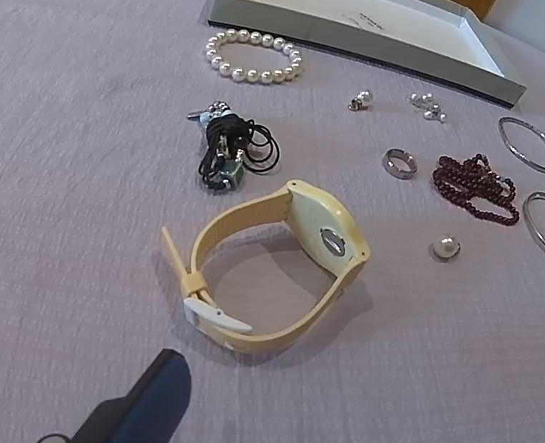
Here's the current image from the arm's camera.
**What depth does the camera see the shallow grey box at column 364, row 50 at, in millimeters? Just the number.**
338

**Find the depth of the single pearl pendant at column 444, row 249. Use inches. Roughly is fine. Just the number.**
9

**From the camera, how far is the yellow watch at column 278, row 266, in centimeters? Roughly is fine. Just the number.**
20

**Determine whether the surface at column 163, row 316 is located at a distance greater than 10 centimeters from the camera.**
yes

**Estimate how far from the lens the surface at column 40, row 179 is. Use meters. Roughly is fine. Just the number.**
0.20

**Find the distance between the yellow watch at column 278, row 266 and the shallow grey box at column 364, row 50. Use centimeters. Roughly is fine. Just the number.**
22

